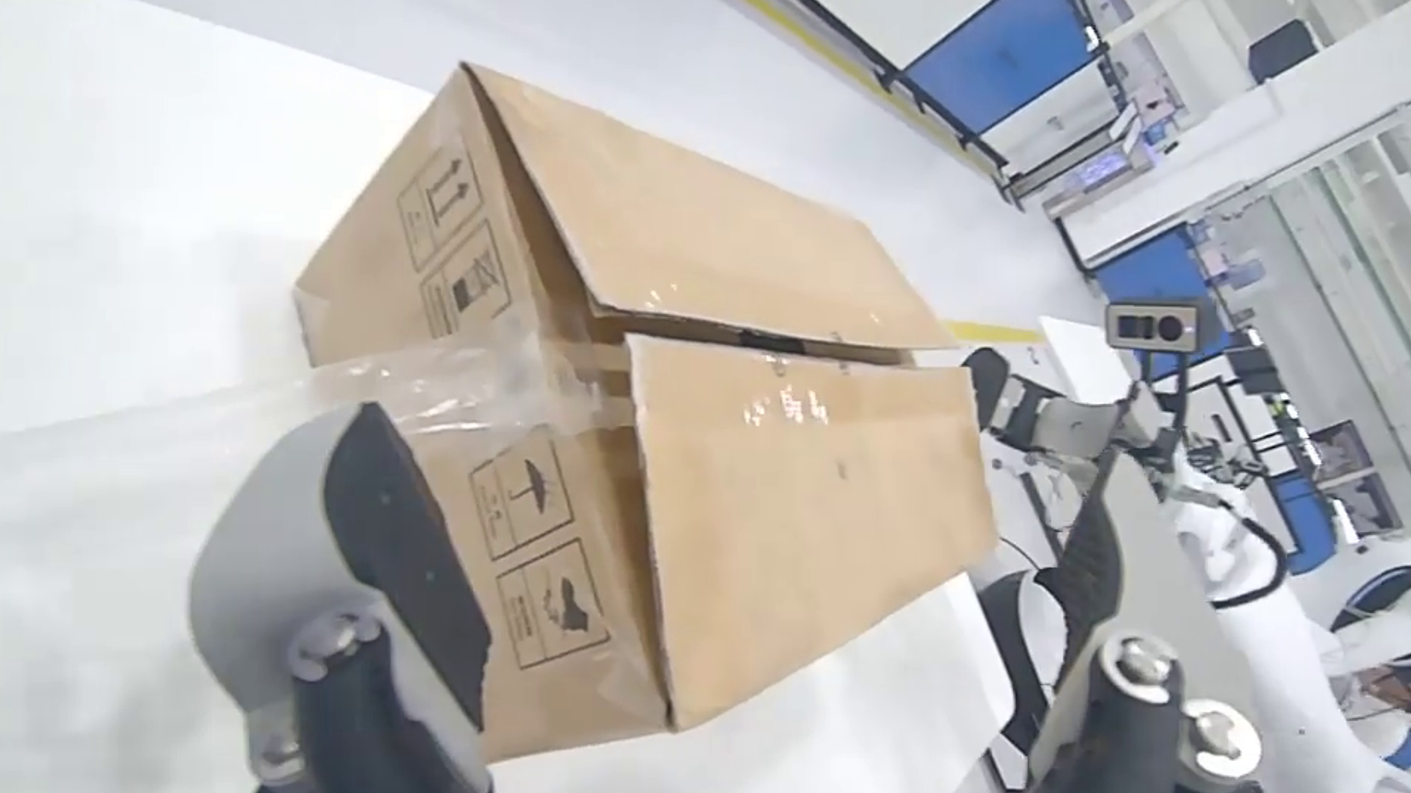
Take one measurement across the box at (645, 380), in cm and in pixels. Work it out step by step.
Physical span ≈ 24.1 cm
Opposite edges: (512, 80), (778, 678)
Span in the image = sqrt((778 - 512)^2 + (678 - 80)^2) = 654 px
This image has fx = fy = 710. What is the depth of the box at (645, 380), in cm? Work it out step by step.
Distance from the camera = focal length * physical span / span in the image = 710 * 24.1 / 654 = 26.2 cm
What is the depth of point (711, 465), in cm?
23.4
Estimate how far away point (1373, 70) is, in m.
4.013
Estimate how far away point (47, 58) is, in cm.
28.7
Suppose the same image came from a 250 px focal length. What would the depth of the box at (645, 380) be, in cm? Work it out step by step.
Distance from the camera = focal length * physical span / span in the image = 250 * 24.1 / 654 = 9.2 cm
